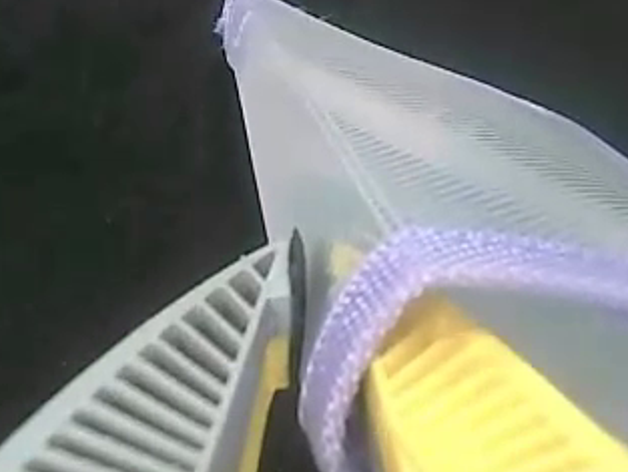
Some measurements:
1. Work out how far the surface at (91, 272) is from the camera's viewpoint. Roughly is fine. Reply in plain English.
From the lens, the surface at (91, 272) is about 29 centimetres away.
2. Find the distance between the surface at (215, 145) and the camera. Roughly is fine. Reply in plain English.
The distance from the camera to the surface at (215, 145) is 31 centimetres.
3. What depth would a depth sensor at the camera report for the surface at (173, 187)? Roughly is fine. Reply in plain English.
The range from the camera to the surface at (173, 187) is 30 centimetres.
